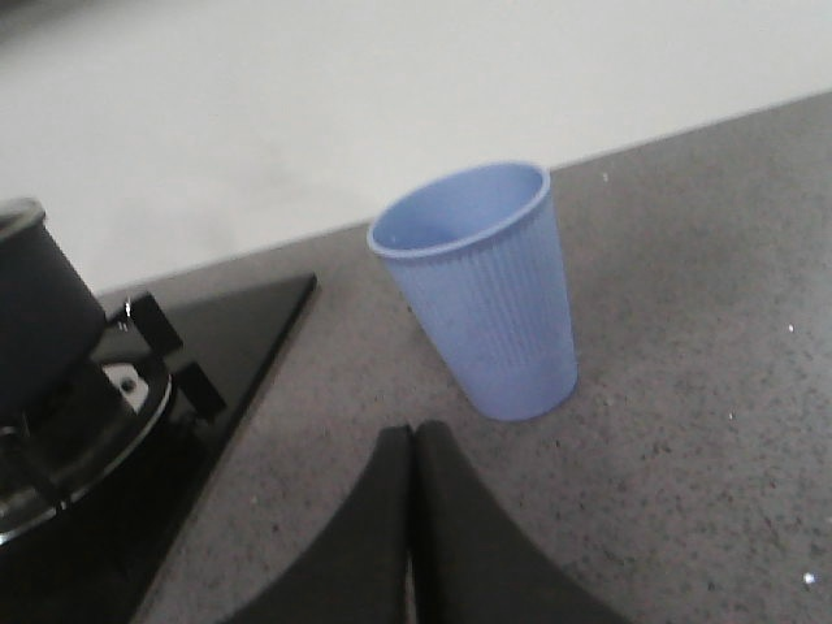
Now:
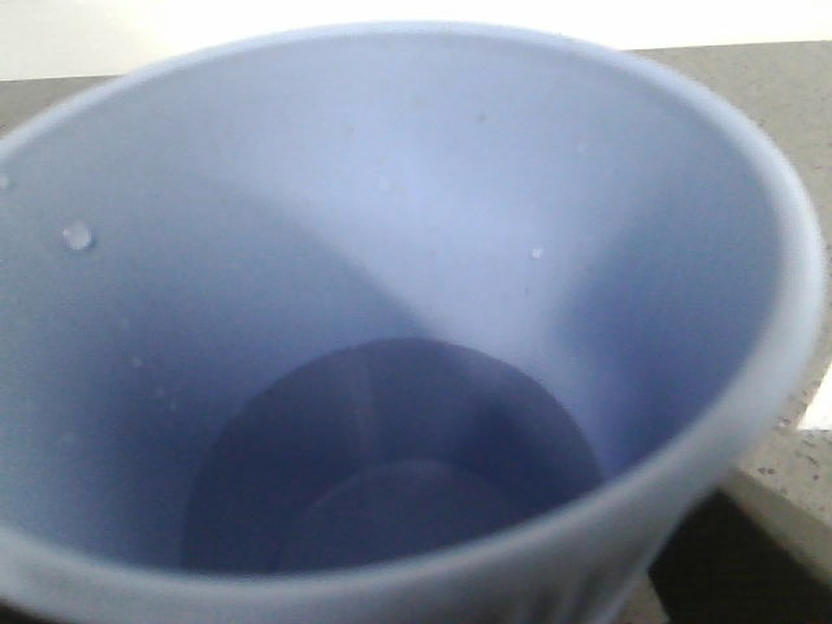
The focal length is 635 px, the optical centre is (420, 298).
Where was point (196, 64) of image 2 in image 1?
[418, 187]
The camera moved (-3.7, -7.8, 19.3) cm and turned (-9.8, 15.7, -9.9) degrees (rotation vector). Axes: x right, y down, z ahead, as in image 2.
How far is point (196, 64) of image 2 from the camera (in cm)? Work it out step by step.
Match in image 1: (418, 187)
Lens distortion: small
Without the rotation = (418, 187) rotated by (9.8, -15.7, 9.9) degrees = (267, 50)
Shift in x = 267 - 196 = 71 px
Pixels from centre = 267 - 420 = -153 px
Depth = (focal length · move right - pixels from centre · move ahead) / shift = (635 · (-3.7) - (-153) · 19.3) / 71 = (-2349.5 - (-2952.9)) / 71 = 603.4 / 71 = 8.5 cm
